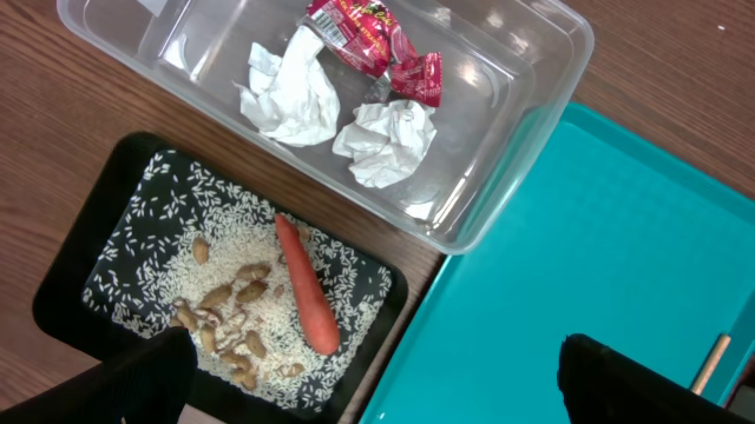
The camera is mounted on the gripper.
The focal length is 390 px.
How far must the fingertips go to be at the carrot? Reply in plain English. The fingertips are 0.245m from the carrot.
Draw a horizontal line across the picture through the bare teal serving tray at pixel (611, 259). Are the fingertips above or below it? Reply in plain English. The fingertips appear below the bare teal serving tray at pixel (611, 259) in the picture.
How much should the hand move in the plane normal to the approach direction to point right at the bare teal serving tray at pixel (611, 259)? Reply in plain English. The sideways and vertical offset from the gripper's axis to the bare teal serving tray at pixel (611, 259) is 0.225m to the right and 0.130m down.
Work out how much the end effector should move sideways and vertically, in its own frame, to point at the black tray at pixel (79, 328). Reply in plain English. Aligning the claw with the black tray at pixel (79, 328) in gripper coordinates takes 0.271m to the left and 0.173m down.
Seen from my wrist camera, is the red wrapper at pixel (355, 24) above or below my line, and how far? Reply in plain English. Shift 0.074m up to line up.
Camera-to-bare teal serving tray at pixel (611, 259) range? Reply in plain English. The bare teal serving tray at pixel (611, 259) sits about 0.368m away.
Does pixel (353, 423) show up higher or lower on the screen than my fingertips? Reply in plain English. In the image, pixel (353, 423) appears lower than the fingertips.
